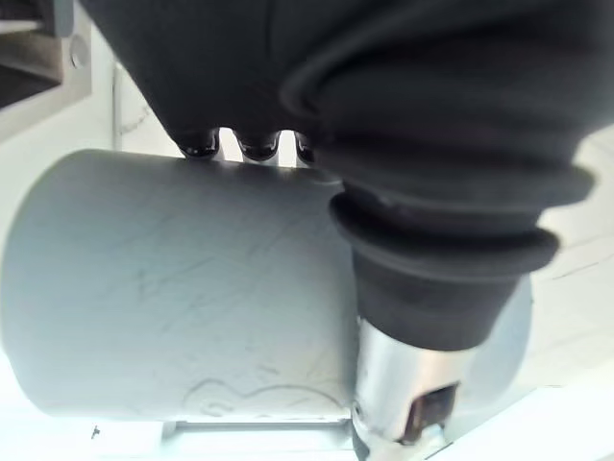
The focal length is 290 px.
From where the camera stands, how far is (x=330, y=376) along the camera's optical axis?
84mm

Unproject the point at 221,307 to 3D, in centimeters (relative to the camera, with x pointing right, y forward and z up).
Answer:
(-2.3, 7.8, -2.1)

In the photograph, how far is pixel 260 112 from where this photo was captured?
2.57 inches

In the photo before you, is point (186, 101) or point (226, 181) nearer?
point (186, 101)

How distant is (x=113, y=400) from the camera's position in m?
0.082

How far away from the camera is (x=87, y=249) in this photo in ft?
0.258

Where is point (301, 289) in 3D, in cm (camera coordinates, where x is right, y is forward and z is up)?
(-0.1, 8.1, -1.7)

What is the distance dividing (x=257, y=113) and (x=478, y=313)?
0.063 meters

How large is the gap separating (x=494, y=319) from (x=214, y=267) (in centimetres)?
6.9

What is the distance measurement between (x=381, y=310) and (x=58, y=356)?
0.084 m

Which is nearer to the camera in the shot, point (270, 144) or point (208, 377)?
point (208, 377)

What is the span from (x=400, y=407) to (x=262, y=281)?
47 millimetres

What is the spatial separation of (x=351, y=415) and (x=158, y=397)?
57 millimetres

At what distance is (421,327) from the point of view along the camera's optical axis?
5.9 cm

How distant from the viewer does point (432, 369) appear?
0.208 feet

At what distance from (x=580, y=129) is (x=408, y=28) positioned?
0.032m

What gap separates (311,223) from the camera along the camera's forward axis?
8.8 centimetres

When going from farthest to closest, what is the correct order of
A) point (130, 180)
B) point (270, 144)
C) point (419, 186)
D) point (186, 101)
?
1. point (270, 144)
2. point (130, 180)
3. point (186, 101)
4. point (419, 186)

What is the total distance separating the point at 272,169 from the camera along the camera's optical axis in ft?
0.334

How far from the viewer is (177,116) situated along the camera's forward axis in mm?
71

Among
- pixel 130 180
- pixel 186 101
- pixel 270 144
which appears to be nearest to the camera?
pixel 186 101

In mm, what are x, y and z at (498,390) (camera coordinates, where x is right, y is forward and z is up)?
(65, 96, -55)

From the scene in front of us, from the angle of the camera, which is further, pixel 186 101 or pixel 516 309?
pixel 516 309
